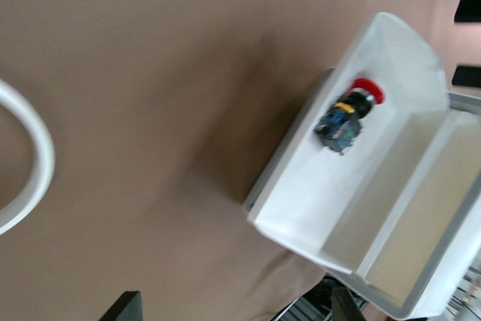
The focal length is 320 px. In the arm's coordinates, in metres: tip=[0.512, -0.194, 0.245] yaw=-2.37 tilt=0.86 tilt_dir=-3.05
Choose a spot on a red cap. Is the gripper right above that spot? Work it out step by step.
Red cap: at (362, 83)
Spot straight below the gripper: (80, 138)
Error right in the image ≈ 0.250 m
Error up in the image ≈ 0.032 m
Image right, in the arm's axes = (cos(yaw), sin(yaw)) = (cos(-2.37), sin(-2.37)) = (-0.717, -0.697)
Image up, in the arm's axes = (-sin(yaw), cos(yaw)) = (0.697, -0.717)
Move = error right × image right + error up × image up = 0.250 × (-0.717, -0.697) + 0.032 × (0.697, -0.717) = (-0.157, -0.197) m
Goal = tip + move = (0.512, -0.194) + (-0.157, -0.197) = (0.355, -0.391) m
Length of the move = √((-0.157)² + (-0.197)²) = 0.252 m
Lined up (within 0.02 m)? 0.252 ≥ 0.02, so no
